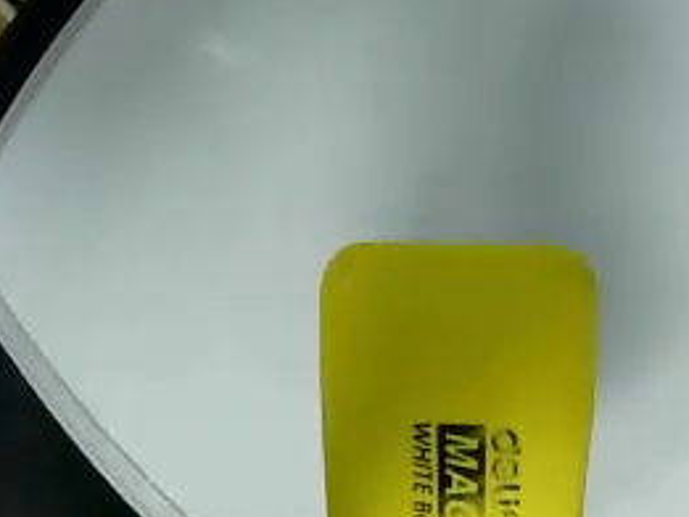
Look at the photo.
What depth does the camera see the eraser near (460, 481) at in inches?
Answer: 3.5 inches
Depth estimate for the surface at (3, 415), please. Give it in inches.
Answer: 9.3 inches
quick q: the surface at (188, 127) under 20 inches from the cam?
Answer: yep
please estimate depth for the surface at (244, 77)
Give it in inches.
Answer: 8.4 inches
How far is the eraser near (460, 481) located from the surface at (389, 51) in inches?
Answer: 6.2 inches
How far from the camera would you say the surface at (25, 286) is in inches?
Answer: 9.3 inches
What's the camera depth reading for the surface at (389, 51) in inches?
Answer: 7.7 inches
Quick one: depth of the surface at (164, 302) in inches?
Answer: 8.3 inches
